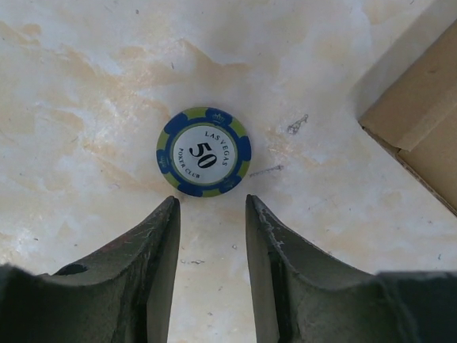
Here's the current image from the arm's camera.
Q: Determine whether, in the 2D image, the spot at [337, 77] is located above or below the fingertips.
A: above
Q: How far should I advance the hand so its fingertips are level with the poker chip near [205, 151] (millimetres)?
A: approximately 13 mm
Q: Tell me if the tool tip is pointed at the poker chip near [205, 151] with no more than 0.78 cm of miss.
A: nope
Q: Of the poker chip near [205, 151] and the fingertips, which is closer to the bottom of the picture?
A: the fingertips
